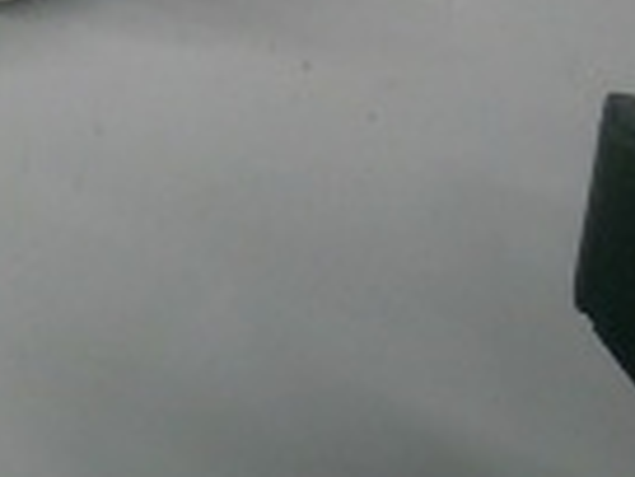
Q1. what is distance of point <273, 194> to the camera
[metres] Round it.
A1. 0.15 metres

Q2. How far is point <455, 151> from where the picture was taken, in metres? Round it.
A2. 0.15 metres

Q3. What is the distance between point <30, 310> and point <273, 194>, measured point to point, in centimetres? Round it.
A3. 4 centimetres

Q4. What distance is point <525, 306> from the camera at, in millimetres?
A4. 139 millimetres

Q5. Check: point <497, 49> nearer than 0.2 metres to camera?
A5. yes

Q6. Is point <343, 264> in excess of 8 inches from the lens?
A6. no

